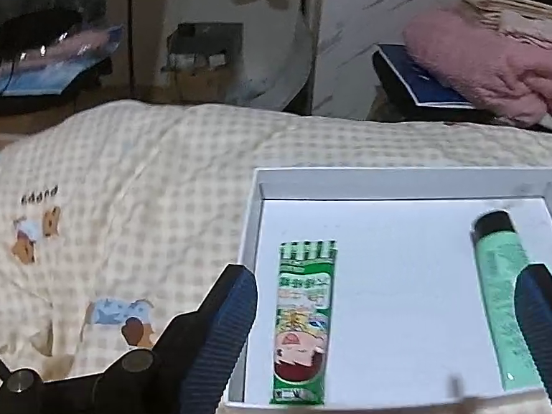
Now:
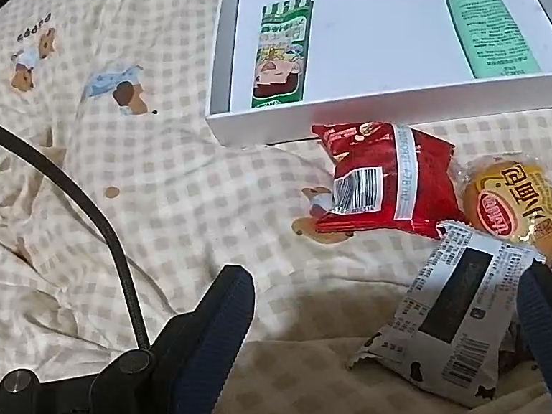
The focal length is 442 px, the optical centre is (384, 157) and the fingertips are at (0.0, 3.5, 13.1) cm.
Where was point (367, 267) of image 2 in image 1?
out of view
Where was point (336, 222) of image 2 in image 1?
out of view
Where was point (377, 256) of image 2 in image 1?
out of view
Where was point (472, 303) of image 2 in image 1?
out of view
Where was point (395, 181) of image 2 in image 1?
out of view
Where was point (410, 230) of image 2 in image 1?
out of view
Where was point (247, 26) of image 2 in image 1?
[265, 268]
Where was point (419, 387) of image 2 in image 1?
out of view
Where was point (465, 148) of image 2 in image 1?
out of view
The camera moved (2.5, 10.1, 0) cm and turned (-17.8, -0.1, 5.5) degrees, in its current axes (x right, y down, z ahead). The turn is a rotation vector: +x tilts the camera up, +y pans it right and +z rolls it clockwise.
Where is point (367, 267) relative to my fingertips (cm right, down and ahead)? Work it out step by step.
In image 1: out of view, so can't triangulate
Depth ≈ 20.4 cm
Right of the camera = (x − centre x) × depth ÷ focal length = (367 − 384) × 20.4 ÷ 442 = -0.8 cm
Down from the camera = (y − centre y) × depth ÷ focal length = (267 − 157) × 20.4 ÷ 442 = 5.1 cm
Offset = (right, down, depth) − fingertips = (-0.8, 5.1, 20.4) − (0.0, 3.5, 13.1) = (-0.8, 1.6, 7.3) cm
Between the fingers? no
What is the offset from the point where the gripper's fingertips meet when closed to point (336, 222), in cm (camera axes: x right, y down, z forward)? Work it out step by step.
In image 1: out of view, so can't triangulate
Depth ≈ 21.5 cm
Right of the camera = (x − centre x) × depth ÷ focal length = (336 − 384) × 21.5 ÷ 442 = -2.3 cm
Down from the camera = (y − centre y) × depth ÷ focal length = (222 − 157) × 21.5 ÷ 442 = 3.2 cm
Offset = (right, down, depth) − fingertips = (-2.3, 3.2, 21.5) − (0.0, 3.5, 13.1) = (-2.3, -0.3, 8.4) cm
Between the fingers? no
